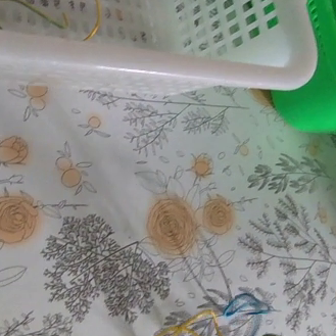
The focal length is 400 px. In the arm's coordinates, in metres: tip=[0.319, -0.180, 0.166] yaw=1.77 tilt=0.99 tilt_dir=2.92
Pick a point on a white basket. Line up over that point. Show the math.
White basket: at (266, 74)
Going straight down, the gripper lands at: (18, 300)
Offset right in the picture ≈ 0.088 m
Offset up in the picture ≈ 0.106 m
Picture right, in the arm's axes = (cos(yaw), sin(yaw)) = (cos(1.77), sin(1.77)) = (-0.198, 0.980)
Picture up, in the arm's axes = (-sin(yaw), cos(yaw)) = (-0.980, -0.198)
Move = offset right * picture right + offset up * picture up = 0.088 * (-0.198, 0.980) + 0.106 * (-0.980, -0.198) = (-0.121, 0.065) m
Goal = tip + move = (0.319, -0.180) + (-0.121, 0.065) = (0.198, -0.115) m
Length of the move = sqrt((-0.121)^2 + 0.065^2) = 0.137 m
Lined up to begin with (within 0.02 m)? 0.137 >= 0.02, so no
